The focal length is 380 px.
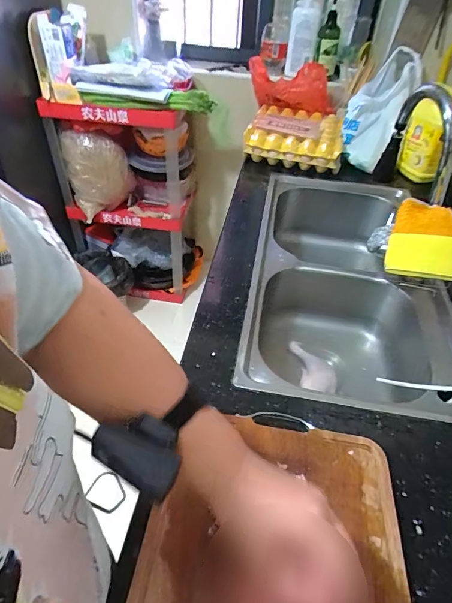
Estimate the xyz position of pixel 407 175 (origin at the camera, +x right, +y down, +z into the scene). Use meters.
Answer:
(0.567, -0.394, 1.197)

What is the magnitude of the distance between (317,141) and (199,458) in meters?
1.06

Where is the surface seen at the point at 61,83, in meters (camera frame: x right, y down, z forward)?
(-0.562, -0.745, 1.309)

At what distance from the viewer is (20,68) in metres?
1.31

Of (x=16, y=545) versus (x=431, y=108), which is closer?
(x=16, y=545)

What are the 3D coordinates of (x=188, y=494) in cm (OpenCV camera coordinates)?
(-4.3, 22.1, 44.0)

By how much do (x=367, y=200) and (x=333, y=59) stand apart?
0.70 metres

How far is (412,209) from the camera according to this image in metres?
0.69

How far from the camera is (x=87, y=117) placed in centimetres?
136.4

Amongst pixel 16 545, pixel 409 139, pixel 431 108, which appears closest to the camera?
pixel 16 545

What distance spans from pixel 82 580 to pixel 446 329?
74.0cm

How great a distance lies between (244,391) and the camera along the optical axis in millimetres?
590

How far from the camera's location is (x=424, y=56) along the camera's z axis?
1.15 metres

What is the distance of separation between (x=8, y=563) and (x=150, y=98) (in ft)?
4.50

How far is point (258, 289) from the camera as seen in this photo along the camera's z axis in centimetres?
78.3

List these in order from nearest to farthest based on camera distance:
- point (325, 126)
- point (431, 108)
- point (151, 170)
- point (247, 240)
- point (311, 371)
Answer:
point (311, 371)
point (247, 240)
point (431, 108)
point (325, 126)
point (151, 170)

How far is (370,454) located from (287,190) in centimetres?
85.4

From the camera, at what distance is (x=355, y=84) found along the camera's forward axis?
154.7 cm

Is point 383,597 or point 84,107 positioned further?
point 84,107

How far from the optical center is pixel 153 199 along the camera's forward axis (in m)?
1.69

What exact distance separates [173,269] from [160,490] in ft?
5.33

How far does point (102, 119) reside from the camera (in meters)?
1.35

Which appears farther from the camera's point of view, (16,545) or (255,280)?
(255,280)
